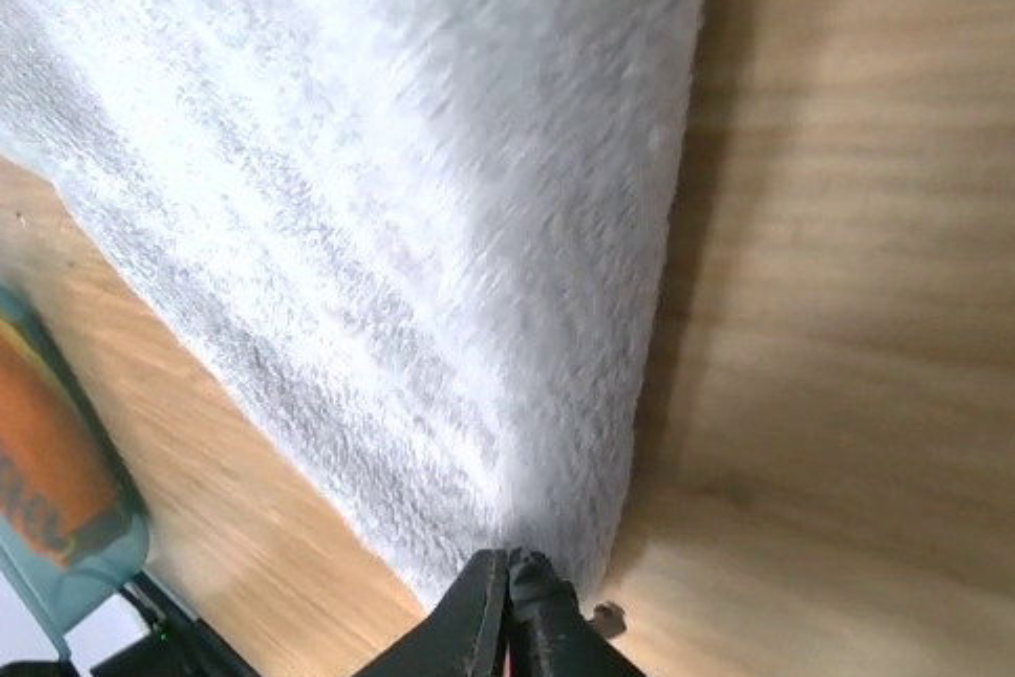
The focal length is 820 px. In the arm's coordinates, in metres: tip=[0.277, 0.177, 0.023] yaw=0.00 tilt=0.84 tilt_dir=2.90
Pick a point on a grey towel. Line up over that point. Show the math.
Grey towel: pixel (382, 181)
Going straight down, the gripper lands at: (557, 530)
Offset right in the picture: about -0.028 m
Offset up in the picture: about 0.062 m
Picture right, in the arm's axes = (cos(yaw), sin(yaw)) = (cos(0.00), sin(0.00)) = (1.000, 0.000)
Picture up, in the arm's axes = (-sin(yaw), cos(yaw)) = (0.000, 1.000)
Move = offset right * picture right + offset up * picture up = -0.028 * (1.000, 0.000) + 0.062 * (0.000, 1.000) = (-0.028, 0.062) m
Goal = tip + move = (0.277, 0.177) + (-0.028, 0.062) = (0.249, 0.239) m
Length of the move = sqrt((-0.028)^2 + 0.062^2) = 0.068 m
Lined up already (within 0.02 m)? 0.068 >= 0.02, so no
